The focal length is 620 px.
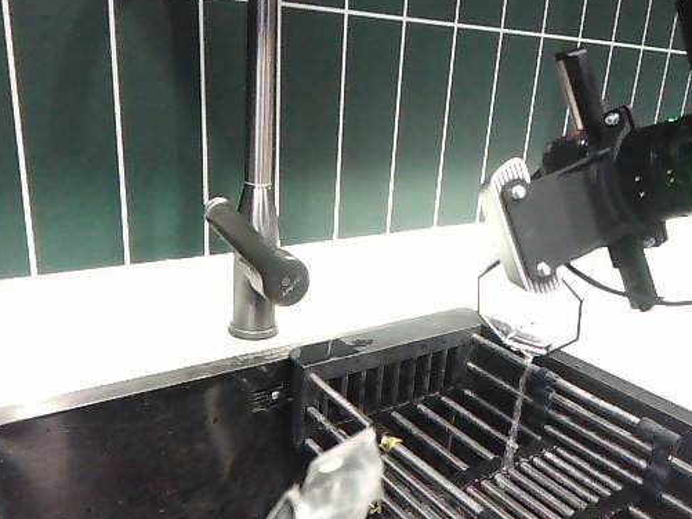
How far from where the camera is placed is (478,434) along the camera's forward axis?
1.904 ft

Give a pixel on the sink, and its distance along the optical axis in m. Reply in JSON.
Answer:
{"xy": [126, 474], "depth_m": 0.472}

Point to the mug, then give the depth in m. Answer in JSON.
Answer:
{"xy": [532, 311], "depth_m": 0.701}

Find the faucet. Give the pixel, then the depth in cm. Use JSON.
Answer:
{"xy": [258, 156], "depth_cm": 53.6}

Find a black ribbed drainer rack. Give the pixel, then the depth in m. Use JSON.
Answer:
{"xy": [484, 458], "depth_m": 0.544}

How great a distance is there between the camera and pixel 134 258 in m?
0.582

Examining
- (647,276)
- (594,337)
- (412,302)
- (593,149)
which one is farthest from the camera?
(412,302)

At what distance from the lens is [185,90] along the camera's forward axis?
566 millimetres

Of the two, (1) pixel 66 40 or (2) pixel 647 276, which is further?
(1) pixel 66 40

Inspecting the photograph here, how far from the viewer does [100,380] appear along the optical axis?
1.586 feet

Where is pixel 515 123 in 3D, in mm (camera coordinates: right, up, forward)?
(223, 178, 827)

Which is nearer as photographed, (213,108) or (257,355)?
(257,355)

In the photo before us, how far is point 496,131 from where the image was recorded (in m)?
0.811

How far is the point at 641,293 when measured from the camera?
15.89 inches

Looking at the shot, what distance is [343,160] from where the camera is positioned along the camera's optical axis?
2.256ft

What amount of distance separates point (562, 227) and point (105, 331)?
405mm

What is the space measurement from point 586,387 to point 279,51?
0.420m

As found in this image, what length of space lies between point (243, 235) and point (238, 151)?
16.1 cm

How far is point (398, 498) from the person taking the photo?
44.7 cm

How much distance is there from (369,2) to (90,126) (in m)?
0.306

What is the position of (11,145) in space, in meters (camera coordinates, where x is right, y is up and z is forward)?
(-0.261, 0.089, 0.500)
